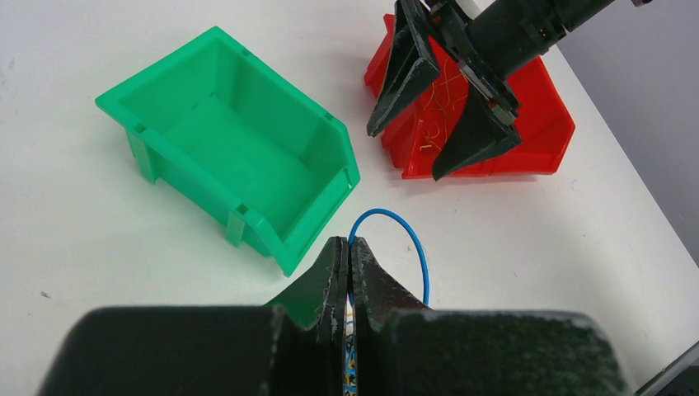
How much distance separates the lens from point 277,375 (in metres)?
0.03

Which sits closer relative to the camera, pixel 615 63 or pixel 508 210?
pixel 508 210

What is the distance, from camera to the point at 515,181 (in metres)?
0.48

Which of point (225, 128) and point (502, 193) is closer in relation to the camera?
point (225, 128)

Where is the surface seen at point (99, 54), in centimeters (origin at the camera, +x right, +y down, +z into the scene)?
(-24.4, -14.1, 33.8)

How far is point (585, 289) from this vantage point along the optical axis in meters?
0.45

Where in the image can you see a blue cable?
[414, 238]

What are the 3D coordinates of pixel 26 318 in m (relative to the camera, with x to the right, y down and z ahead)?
(-0.224, 0.079, 0.241)

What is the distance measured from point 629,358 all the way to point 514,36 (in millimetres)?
410

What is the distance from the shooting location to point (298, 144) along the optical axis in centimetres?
34.7

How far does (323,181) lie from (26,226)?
0.779 feet

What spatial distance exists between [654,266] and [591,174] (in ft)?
0.52

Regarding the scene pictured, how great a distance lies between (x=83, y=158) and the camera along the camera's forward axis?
11.64 inches

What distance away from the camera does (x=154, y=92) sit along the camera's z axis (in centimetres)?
27.3

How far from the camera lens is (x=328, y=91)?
1.397ft

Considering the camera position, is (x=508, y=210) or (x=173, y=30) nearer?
(x=173, y=30)

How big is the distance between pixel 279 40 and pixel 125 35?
0.16 m

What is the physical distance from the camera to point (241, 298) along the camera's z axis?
0.30 m
